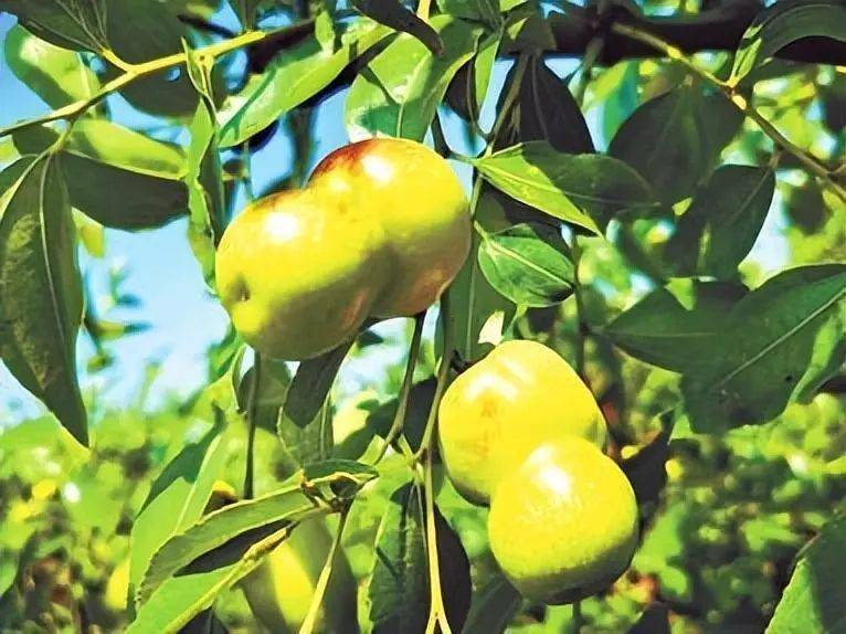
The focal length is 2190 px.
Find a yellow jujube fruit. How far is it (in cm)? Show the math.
Pixel: (344, 247)
Edges: (231, 314), (458, 183)
Apparent size = sqrt((458 - 231)**2 + (314 - 183)**2) = 262 px
Actual size ~ 4.8 cm
Depth = focal length * actual size / apparent size = 2190 * 4.8 / 262 = 40.1 cm
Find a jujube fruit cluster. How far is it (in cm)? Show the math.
Pixel: (540, 472)
Edges: (489, 355), (591, 593)
Apparent size = sqrt((591 - 489)**2 + (593 - 355)**2) = 259 px
Actual size ~ 4.7 cm
Depth = focal length * actual size / apparent size = 2190 * 4.7 / 259 = 39.7 cm
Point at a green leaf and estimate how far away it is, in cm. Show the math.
Pixel: (203, 170)
Edges: (201, 57), (210, 285)
Apparent size = sqrt((210 - 201)**2 + (285 - 57)**2) = 228 px
Actual size ~ 4.3 cm
Depth = focal length * actual size / apparent size = 2190 * 4.3 / 228 = 41.3 cm
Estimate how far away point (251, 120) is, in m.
0.432
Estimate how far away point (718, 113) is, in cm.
55.8
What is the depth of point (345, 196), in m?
0.401
